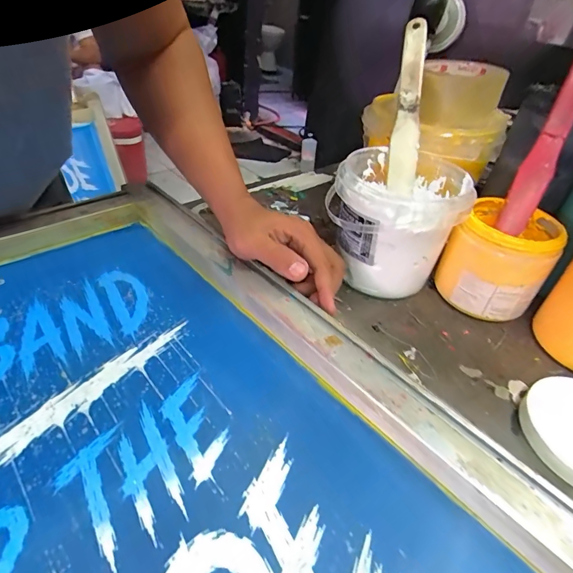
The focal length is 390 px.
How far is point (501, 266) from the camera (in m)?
0.340
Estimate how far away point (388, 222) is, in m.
0.341
